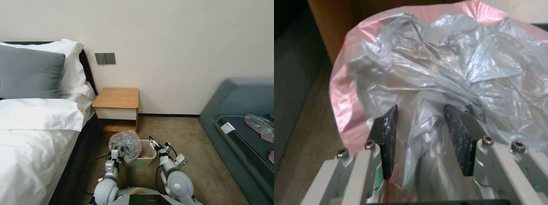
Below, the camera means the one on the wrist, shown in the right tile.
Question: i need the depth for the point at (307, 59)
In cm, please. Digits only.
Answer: 49.0

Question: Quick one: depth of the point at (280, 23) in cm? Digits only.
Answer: 38.4

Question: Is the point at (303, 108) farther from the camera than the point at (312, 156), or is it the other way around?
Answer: point at (303, 108)

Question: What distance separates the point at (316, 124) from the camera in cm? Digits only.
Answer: 43.9

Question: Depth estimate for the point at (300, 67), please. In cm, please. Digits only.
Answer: 46.2

